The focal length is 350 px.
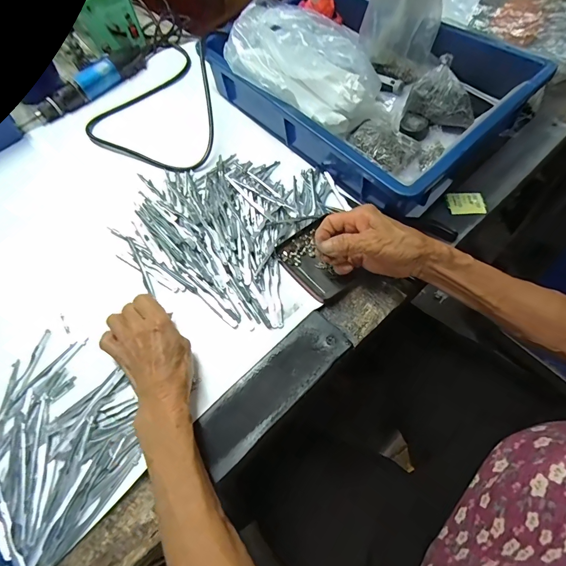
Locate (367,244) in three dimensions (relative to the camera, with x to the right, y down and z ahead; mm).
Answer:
(82, -37, 341)

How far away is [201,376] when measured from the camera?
1.203 feet

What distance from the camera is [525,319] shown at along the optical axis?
339 millimetres

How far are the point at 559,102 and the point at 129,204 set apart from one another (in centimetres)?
67.4

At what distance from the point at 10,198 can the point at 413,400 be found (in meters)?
0.71

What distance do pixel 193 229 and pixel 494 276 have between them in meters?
0.34

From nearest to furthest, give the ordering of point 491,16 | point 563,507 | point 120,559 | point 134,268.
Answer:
point 563,507, point 120,559, point 134,268, point 491,16

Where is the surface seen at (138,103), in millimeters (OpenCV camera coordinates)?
(-242, -300, 600)

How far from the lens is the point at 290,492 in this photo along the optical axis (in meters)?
0.50

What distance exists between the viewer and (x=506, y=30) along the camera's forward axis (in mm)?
580

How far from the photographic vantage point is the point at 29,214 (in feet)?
1.82

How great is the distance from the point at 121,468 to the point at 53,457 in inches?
2.62

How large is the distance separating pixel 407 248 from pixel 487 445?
35.2 cm

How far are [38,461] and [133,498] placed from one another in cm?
9.7

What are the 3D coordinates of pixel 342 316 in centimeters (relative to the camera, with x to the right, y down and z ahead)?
(6.6, 3.7, 39.1)

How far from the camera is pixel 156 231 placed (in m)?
0.46

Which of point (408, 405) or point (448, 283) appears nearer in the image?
point (448, 283)

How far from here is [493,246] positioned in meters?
1.24

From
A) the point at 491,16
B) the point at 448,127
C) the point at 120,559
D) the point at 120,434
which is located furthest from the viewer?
the point at 491,16

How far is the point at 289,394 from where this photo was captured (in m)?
0.34

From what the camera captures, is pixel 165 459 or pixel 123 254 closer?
pixel 165 459

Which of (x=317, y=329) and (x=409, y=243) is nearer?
(x=409, y=243)

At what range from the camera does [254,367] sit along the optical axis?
35.6 cm
